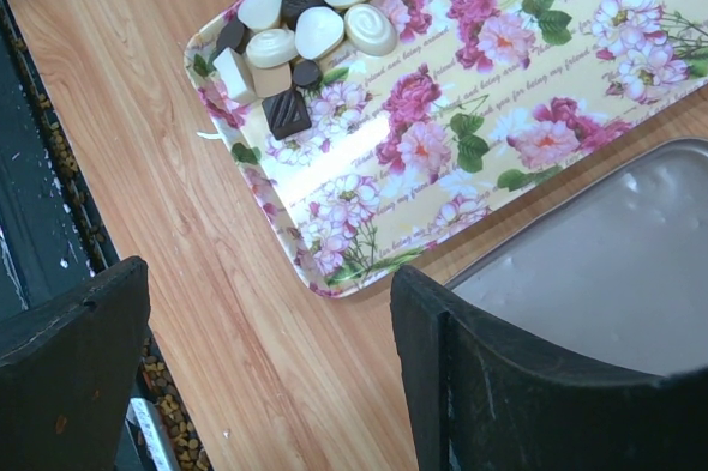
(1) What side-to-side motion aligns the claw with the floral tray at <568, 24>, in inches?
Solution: Something like 7 inches right.
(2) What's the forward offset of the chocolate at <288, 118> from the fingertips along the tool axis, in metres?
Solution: It's 0.18 metres.
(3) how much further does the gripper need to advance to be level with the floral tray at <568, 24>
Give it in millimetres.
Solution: Estimated 194 millimetres.
